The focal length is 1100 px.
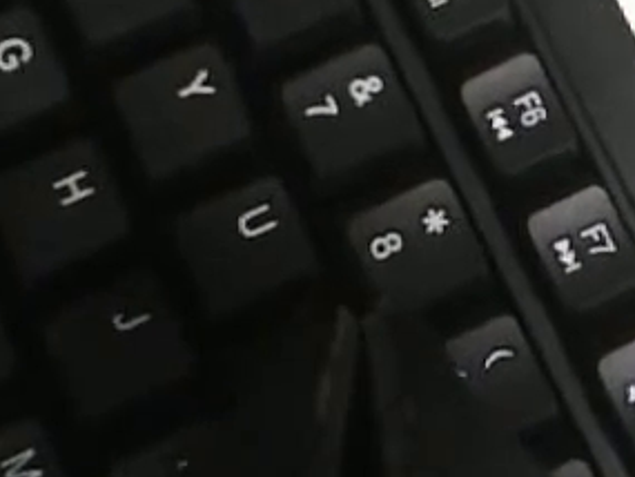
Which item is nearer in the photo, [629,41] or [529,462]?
[529,462]

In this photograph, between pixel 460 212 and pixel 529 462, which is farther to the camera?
pixel 460 212

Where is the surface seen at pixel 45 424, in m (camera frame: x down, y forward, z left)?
(0.022, 0.136, 0.033)

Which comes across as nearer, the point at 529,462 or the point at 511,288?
the point at 529,462

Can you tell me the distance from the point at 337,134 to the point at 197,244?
0.022 metres

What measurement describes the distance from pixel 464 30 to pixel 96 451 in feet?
0.225

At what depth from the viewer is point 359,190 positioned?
5.43 inches

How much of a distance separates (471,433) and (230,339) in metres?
0.053

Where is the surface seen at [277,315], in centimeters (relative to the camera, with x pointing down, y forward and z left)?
(0.9, 13.6, 0.5)

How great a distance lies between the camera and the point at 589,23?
0.140m

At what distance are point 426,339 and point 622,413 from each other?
39mm

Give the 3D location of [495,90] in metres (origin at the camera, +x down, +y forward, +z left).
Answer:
(-0.019, 0.136, -0.022)

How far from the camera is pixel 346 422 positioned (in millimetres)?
93

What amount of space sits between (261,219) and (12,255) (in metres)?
0.031

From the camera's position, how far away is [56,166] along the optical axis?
13.7 centimetres

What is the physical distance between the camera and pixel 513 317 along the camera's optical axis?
0.137 metres

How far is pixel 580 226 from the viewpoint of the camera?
5.32 inches

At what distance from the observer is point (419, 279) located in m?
0.135

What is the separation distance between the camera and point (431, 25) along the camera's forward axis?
0.450 ft

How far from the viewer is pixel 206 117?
13.7 centimetres
